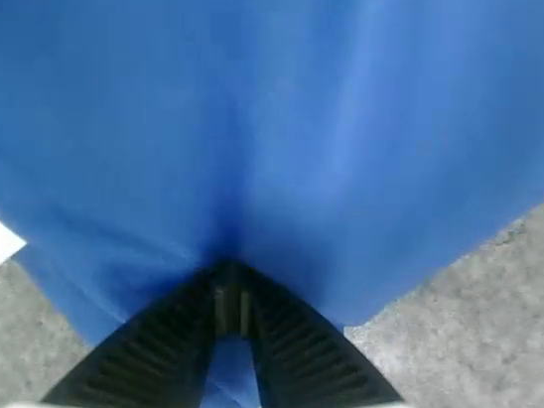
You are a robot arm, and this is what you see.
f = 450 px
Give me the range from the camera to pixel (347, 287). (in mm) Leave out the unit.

132

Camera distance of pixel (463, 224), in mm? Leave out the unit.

125

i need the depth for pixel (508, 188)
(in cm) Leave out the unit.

12.1

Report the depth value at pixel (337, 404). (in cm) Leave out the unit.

8.0

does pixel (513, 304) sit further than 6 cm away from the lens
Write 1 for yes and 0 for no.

1

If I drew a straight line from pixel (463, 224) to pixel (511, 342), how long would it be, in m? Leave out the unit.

0.045

